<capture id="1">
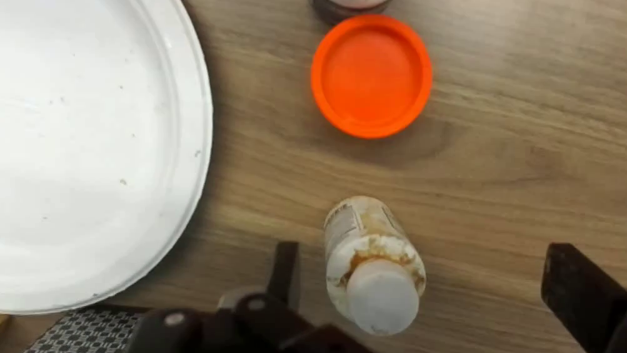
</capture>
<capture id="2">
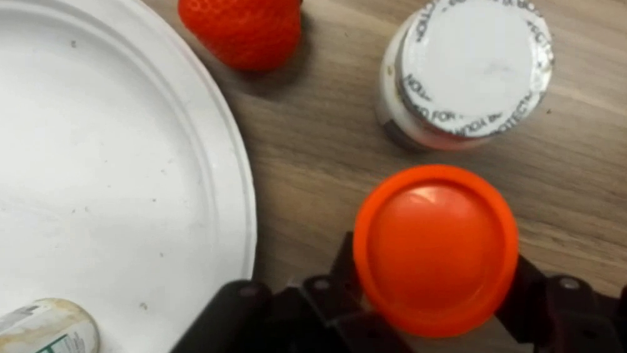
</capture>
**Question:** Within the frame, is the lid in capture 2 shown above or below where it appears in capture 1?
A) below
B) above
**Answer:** A) below

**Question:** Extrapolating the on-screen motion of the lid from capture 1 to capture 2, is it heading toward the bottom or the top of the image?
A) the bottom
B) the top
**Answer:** A) the bottom

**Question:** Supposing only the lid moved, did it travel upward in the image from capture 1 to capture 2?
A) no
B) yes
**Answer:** A) no

